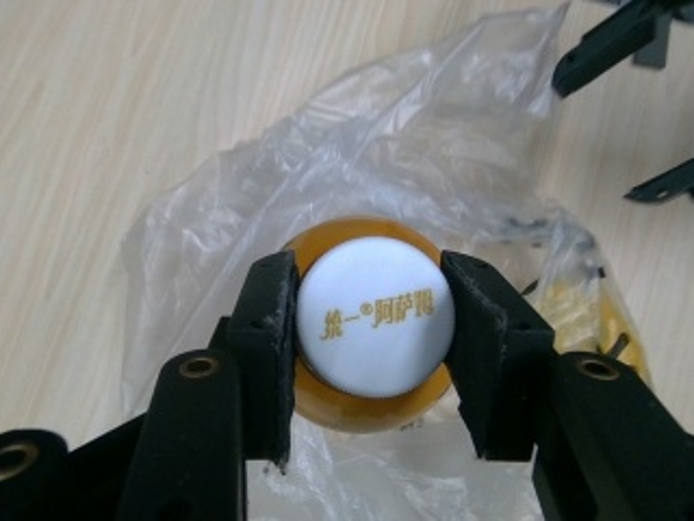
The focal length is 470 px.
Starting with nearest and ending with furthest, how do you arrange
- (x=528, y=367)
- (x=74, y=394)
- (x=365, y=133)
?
1. (x=528, y=367)
2. (x=365, y=133)
3. (x=74, y=394)

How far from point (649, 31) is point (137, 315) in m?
0.27

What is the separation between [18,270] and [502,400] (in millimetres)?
332

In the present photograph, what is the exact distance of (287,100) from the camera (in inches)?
12.73

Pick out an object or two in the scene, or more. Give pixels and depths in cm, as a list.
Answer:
- white cap [374,318]: 8.7 cm

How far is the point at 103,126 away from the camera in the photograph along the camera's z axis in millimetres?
318

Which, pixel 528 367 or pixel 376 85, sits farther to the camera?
pixel 376 85

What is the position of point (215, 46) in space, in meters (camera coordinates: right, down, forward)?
(-0.093, -0.151, 0.329)

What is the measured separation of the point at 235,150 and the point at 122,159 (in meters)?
0.10

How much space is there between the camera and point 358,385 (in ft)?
0.28

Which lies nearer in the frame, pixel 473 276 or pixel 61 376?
pixel 473 276

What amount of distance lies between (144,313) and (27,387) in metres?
0.12

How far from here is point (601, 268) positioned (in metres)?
0.25

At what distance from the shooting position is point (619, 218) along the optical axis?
313 millimetres

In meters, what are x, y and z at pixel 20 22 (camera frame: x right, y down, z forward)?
(-0.237, -0.172, 0.329)

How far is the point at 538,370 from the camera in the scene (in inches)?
2.94

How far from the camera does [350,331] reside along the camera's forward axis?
0.09 m

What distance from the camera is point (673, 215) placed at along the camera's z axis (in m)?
0.31
